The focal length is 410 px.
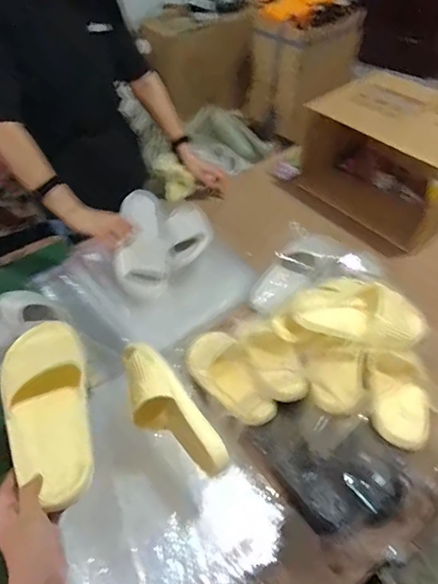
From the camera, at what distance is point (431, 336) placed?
1.020 meters

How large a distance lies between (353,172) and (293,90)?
3.453ft

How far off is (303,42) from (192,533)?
6.518 feet

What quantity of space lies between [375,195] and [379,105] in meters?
0.239

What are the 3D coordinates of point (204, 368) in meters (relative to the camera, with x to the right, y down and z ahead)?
(-0.027, 0.147, 0.780)

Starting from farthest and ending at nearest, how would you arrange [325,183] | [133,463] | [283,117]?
[283,117], [325,183], [133,463]

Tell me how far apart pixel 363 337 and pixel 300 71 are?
1663 mm

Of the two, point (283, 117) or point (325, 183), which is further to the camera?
point (283, 117)

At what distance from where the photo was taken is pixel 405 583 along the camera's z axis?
58.6 centimetres

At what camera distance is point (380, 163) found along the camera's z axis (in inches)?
43.34

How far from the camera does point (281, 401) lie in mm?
691

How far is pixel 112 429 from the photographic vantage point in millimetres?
731

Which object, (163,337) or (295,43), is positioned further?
(295,43)

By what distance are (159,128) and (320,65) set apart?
1074mm

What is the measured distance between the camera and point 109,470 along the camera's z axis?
2.281 ft

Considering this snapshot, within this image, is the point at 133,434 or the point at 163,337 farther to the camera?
the point at 163,337

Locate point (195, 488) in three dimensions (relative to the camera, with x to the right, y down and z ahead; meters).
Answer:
(-0.039, 0.320, 0.664)

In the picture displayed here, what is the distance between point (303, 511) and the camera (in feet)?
2.085

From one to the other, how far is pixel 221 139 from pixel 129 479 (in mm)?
1174

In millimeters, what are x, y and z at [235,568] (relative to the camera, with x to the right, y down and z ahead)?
(24, 398, 587)

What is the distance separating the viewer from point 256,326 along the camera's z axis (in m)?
0.784

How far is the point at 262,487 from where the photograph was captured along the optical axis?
0.644 metres

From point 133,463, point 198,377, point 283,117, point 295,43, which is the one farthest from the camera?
point 283,117
